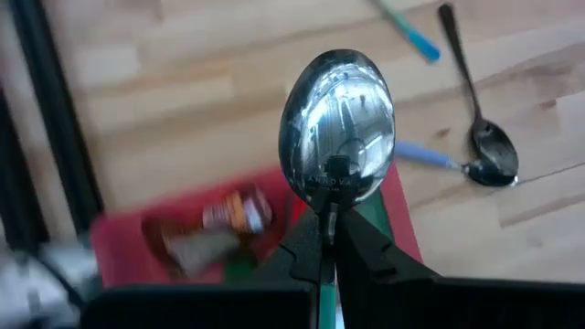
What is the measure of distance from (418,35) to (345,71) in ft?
0.956

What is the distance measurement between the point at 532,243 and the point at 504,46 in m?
0.240

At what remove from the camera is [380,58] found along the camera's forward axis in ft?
1.074

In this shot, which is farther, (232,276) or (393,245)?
(232,276)

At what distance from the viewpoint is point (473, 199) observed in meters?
0.344

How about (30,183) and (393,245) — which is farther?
(30,183)

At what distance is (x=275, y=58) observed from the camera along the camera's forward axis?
1.024 ft

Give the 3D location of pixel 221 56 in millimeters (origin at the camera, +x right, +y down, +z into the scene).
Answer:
(-76, -115, 305)

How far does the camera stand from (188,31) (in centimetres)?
30.0

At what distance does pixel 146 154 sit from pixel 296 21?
0.208 metres

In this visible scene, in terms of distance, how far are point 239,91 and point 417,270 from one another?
27.8 centimetres

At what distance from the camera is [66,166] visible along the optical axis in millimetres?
271

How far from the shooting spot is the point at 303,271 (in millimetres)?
62

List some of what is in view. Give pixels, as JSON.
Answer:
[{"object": "green handle", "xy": [327, 307]}]

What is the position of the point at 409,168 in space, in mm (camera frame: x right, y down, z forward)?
(129, 1, 333)

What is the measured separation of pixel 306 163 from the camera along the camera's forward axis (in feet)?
0.315

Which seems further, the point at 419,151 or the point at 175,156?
the point at 419,151

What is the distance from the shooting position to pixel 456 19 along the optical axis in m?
0.339
